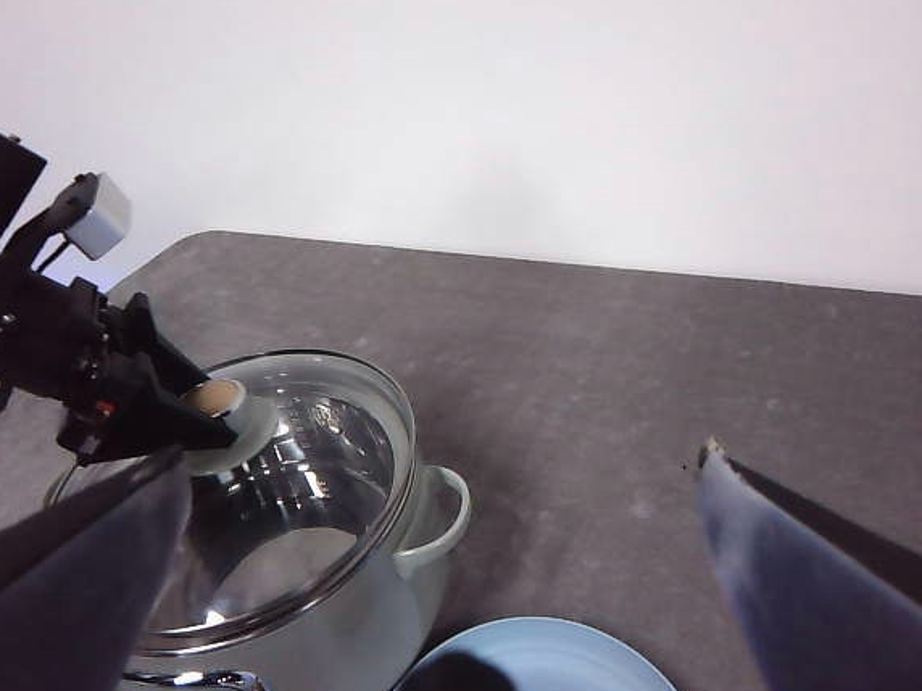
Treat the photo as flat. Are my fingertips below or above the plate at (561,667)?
In the photo, the fingertips are above the plate at (561,667).
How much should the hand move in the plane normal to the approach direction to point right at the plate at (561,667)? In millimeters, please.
Move the gripper 76 millimeters to the right and 302 millimeters down.
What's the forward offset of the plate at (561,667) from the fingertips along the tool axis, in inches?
9.5 inches in the pointing direction.
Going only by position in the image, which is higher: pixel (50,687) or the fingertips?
The fingertips are higher in the image.
